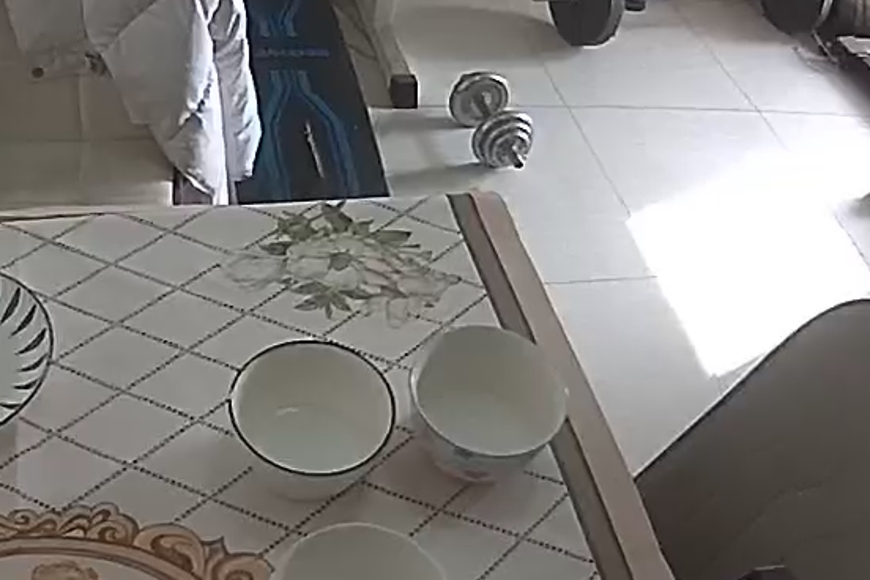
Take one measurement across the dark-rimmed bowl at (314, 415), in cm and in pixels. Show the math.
Real size ≈ 11.0 cm
Edge pixels: (251, 452), (381, 372)
Size in pixels = √((381 - 251)² + (452 - 372)²) = 153 px
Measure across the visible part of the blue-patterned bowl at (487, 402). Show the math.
Real size ≈ 11.3 cm
Edge pixels: (439, 334), (526, 462)
Size in pixels = √((526 - 439)² + (462 - 334)²) = 155 px
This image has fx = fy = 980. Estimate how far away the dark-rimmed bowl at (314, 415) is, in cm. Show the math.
Distance = focal length × real size / size in pixels = 980 × 11.0 / 153 = 70.5 cm
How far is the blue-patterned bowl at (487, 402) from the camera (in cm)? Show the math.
Distance = focal length × real size / size in pixels = 980 × 11.3 / 155 = 71.4 cm
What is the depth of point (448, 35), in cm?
244.7
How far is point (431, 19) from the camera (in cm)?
249.6
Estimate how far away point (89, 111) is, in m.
1.345
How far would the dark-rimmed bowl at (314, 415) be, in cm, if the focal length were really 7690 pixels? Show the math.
Distance = focal length × real size / size in pixels = 7690 × 11.0 / 153 = 552.9 cm
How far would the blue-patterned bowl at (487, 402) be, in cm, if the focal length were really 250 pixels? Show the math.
Distance = focal length × real size / size in pixels = 250 × 11.3 / 155 = 18.2 cm
